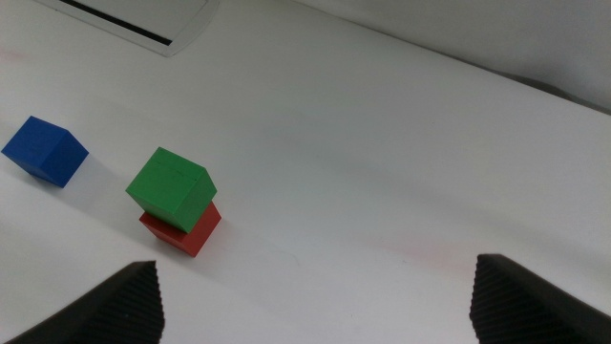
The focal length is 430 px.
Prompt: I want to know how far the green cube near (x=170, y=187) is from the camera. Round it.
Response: 15 inches.

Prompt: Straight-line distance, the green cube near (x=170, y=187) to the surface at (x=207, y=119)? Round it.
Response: 7 inches.

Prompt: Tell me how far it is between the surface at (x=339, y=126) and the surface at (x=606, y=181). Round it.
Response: 12 inches.

